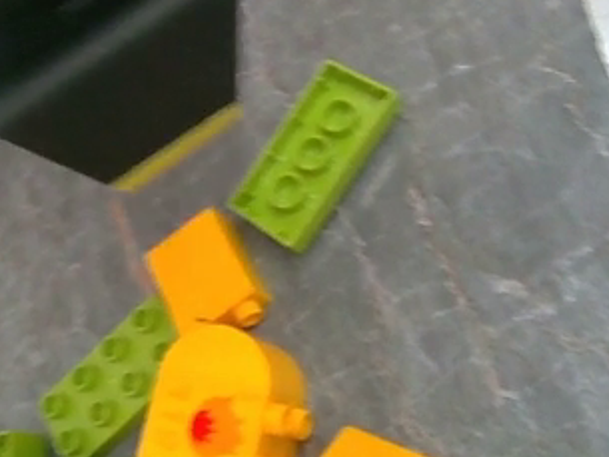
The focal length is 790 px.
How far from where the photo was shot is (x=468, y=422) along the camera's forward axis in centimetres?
23.9

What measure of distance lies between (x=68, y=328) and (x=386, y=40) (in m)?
0.167

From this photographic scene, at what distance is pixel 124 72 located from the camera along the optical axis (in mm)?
154

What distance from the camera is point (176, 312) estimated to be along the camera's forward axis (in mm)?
273

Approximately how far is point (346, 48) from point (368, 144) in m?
0.046

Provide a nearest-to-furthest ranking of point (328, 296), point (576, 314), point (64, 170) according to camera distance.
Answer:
point (576, 314) < point (328, 296) < point (64, 170)

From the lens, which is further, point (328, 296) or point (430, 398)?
point (328, 296)

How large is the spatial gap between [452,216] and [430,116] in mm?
37

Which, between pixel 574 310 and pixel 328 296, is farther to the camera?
pixel 328 296

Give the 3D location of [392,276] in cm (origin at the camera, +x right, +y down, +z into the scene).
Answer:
(2.8, 1.5, 26.2)

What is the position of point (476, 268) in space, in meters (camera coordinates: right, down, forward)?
(0.053, 0.012, 0.252)

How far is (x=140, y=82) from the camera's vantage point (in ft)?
0.519

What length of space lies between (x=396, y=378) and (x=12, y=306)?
17.0cm

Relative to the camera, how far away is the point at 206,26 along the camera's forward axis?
0.518ft

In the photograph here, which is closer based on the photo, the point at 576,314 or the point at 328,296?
the point at 576,314

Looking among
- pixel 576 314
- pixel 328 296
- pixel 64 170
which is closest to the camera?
pixel 576 314

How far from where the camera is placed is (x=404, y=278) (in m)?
0.260

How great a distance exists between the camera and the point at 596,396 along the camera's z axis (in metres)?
0.228

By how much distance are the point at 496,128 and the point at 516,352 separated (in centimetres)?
7.2

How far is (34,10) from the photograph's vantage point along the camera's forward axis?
14.2 cm

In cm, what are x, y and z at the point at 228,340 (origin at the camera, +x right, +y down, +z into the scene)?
(-2.4, 3.4, 24.3)

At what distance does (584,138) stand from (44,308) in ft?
0.702

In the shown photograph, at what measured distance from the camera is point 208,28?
0.159 m
